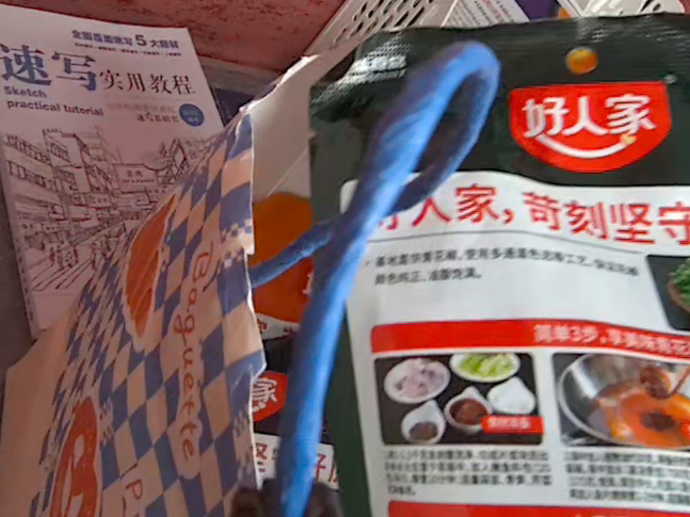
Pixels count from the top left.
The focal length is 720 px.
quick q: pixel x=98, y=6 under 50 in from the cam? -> yes
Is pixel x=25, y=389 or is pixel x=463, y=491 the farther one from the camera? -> pixel x=25, y=389
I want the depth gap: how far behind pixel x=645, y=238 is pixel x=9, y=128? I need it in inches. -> 9.4 in
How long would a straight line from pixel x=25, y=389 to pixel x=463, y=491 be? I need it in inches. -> 9.0 in
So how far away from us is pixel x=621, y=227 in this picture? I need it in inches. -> 9.1 in
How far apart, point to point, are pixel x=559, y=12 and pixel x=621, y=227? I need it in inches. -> 16.7 in
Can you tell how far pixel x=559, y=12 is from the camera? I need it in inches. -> 23.6 in
